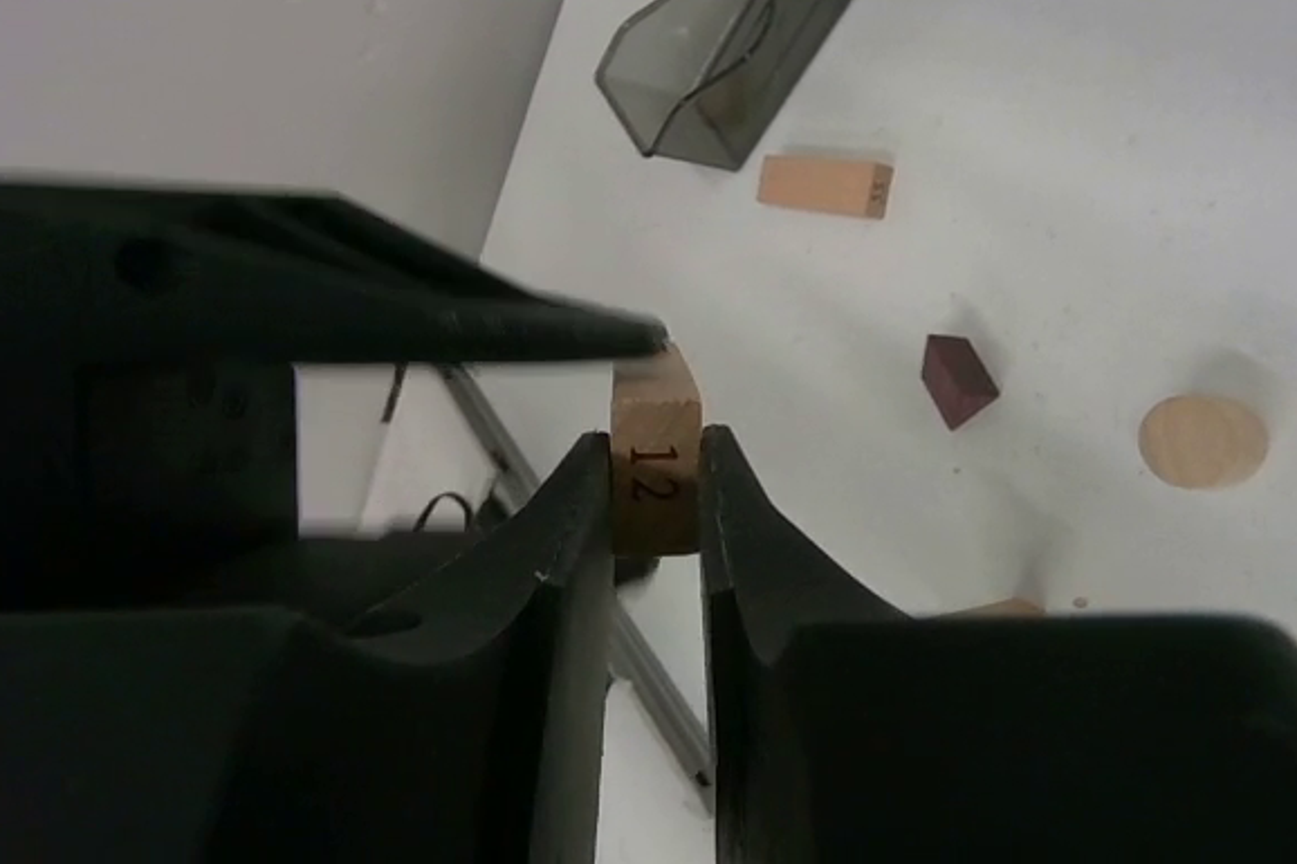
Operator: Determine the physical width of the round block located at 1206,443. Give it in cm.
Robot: My estimate is 3.8 cm.
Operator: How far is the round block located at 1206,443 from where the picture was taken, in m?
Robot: Looks like 0.273 m.
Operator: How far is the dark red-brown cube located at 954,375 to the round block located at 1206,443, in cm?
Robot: Estimated: 9.8 cm.
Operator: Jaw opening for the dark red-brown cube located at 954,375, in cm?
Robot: roughly 2.4 cm
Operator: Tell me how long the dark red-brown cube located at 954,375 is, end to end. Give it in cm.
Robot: Around 3.6 cm long.
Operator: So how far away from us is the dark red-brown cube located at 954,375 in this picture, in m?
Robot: It's 0.352 m away.
